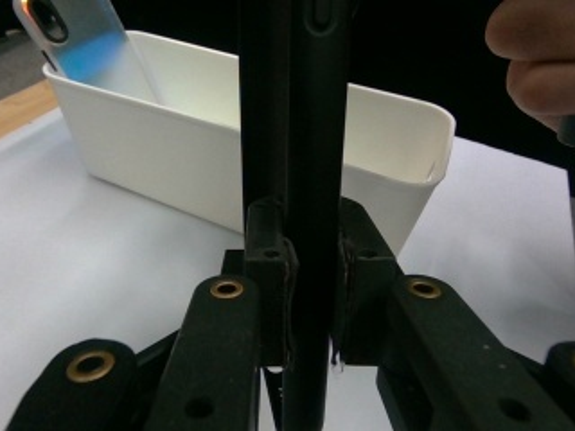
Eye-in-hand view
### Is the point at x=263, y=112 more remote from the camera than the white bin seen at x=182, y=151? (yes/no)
no

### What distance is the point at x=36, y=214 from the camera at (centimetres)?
28.6 cm

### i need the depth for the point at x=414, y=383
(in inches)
2.8 in

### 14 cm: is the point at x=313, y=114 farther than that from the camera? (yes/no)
no

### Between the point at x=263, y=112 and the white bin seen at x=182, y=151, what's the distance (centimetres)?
15.1 cm

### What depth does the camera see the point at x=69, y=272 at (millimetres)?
253 mm

